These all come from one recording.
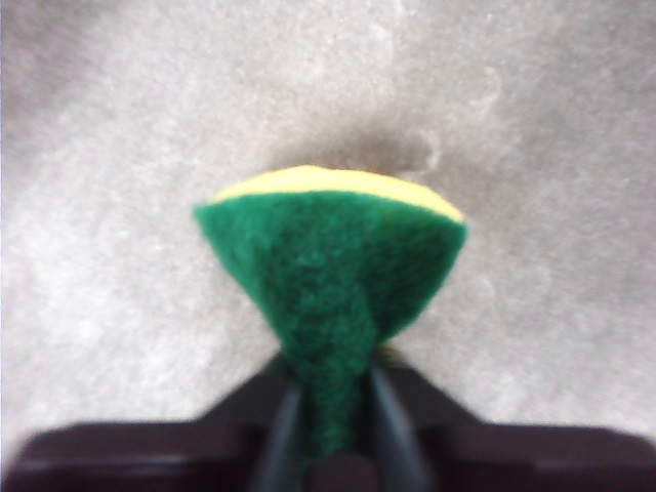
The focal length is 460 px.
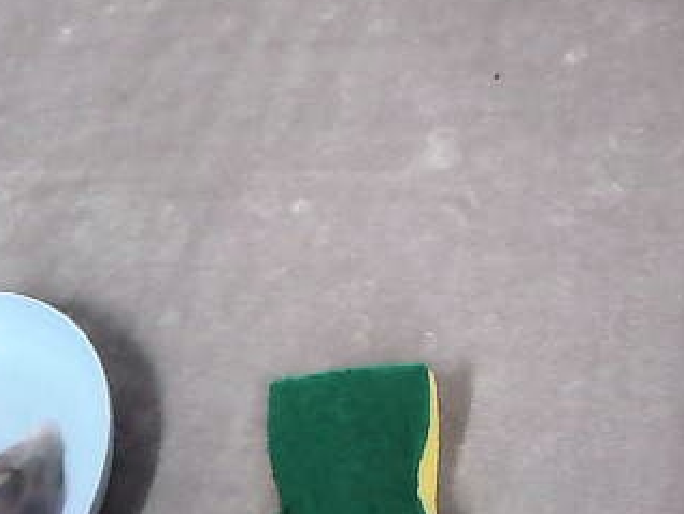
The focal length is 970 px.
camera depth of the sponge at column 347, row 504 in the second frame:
357 mm.
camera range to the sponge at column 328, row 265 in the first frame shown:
95 mm.
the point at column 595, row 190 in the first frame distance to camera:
133 mm.
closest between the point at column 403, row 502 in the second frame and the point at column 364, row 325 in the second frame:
The point at column 403, row 502 in the second frame.
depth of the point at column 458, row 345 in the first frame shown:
143 mm.
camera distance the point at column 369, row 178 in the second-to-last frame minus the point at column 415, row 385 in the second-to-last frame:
34 mm.
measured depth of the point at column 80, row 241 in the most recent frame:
524 mm.
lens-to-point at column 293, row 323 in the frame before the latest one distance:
97 mm.
